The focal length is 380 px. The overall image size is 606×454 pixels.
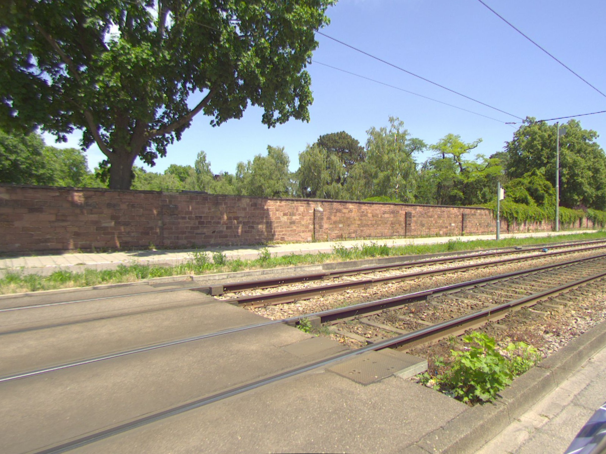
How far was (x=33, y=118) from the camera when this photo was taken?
1050cm

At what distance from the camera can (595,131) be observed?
61.0 m

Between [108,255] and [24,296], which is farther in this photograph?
[108,255]

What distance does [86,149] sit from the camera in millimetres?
14380

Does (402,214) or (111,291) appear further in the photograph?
(402,214)

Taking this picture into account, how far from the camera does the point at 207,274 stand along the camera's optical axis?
8523mm

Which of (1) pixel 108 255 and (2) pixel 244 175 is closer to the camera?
(1) pixel 108 255

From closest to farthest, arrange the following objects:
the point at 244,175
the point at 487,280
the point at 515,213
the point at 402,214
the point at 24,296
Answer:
the point at 24,296, the point at 487,280, the point at 402,214, the point at 515,213, the point at 244,175

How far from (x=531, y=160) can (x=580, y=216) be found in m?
15.7

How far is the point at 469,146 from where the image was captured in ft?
181

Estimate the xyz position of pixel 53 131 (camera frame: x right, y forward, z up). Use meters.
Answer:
(-8.58, 13.08, 3.18)

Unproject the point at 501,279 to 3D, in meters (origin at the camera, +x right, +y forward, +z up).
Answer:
(4.92, 9.21, -1.25)

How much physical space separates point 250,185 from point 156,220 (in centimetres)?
5951

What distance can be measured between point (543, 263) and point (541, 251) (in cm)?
575

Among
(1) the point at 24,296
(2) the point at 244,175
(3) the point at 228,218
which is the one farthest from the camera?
(2) the point at 244,175

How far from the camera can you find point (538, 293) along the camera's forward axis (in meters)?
7.14

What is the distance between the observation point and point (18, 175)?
4529 centimetres

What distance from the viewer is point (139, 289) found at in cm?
719

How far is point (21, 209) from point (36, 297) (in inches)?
248

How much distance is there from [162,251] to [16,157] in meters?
39.6

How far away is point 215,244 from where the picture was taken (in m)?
15.0

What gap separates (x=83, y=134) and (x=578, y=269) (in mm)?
18169

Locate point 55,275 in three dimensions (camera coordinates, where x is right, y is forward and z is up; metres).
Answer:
(-4.83, 7.46, -0.92)
